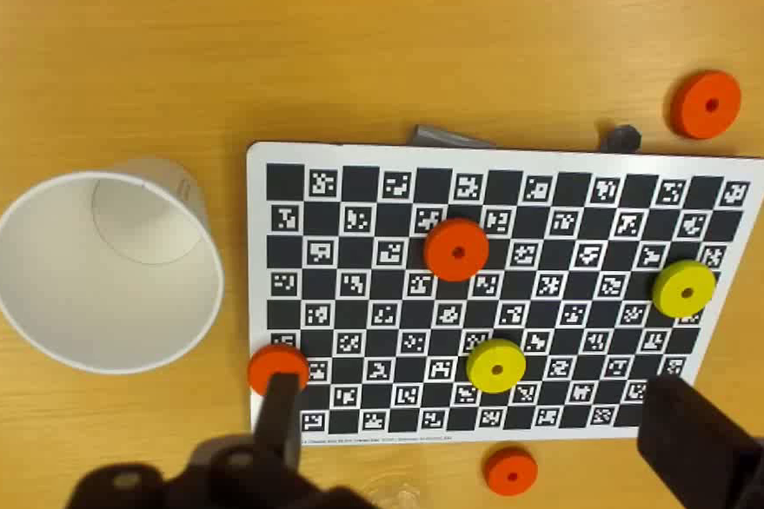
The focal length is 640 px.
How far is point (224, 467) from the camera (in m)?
0.11
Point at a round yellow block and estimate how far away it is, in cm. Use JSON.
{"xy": [494, 364], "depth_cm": 39.8}
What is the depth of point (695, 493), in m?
0.14
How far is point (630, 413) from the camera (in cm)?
44.2
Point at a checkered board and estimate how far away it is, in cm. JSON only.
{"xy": [591, 216], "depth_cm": 36.7}
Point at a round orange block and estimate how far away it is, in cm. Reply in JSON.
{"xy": [456, 245], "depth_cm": 35.5}
